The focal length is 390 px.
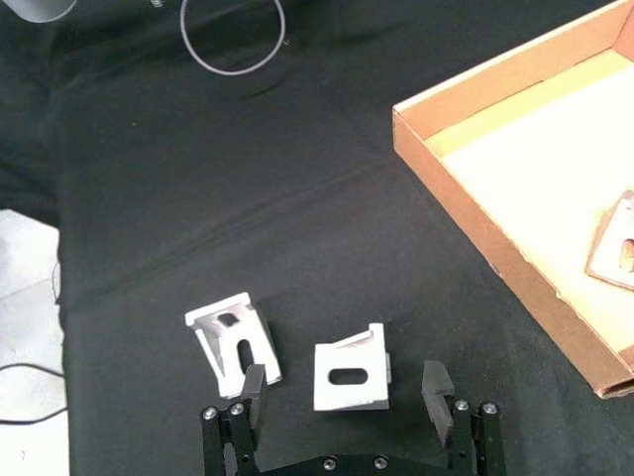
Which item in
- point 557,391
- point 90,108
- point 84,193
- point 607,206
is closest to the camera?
point 557,391

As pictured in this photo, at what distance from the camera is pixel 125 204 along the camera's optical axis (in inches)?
12.23

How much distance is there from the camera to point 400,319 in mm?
230

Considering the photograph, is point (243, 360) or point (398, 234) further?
point (398, 234)

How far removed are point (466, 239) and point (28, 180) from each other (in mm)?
1133

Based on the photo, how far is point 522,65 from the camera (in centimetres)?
27.8

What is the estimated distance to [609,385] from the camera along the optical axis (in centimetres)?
18.4

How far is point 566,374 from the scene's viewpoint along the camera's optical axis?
0.20 metres

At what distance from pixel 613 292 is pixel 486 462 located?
16.1 centimetres

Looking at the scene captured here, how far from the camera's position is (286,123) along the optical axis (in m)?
0.33

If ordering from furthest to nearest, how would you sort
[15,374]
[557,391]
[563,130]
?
[15,374]
[563,130]
[557,391]

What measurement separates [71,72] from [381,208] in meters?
0.37

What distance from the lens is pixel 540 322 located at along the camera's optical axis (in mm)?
215

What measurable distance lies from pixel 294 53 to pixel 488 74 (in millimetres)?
187

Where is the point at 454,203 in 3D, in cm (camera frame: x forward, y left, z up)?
(24.6, -8.7, 2.2)

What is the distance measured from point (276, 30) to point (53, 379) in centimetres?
109.5

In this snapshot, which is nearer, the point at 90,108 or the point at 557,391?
the point at 557,391

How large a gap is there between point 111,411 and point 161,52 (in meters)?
0.35

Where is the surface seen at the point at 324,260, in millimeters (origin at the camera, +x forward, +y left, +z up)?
(258, -5, -14)

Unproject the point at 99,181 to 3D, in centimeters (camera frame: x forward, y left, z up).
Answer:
(32.8, 18.3, 4.8)

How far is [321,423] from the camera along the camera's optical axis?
210mm

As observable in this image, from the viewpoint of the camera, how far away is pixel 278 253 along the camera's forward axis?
0.872 feet
